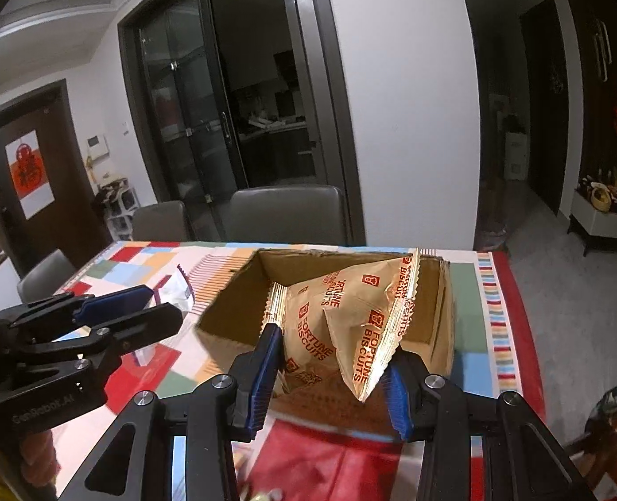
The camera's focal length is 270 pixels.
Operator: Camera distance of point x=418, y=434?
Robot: I'd say 2.4 in.
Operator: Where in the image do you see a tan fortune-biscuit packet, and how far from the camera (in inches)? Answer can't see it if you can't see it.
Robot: x=346, y=328, 3.8 in
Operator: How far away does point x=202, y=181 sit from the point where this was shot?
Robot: Its depth is about 71.7 in.
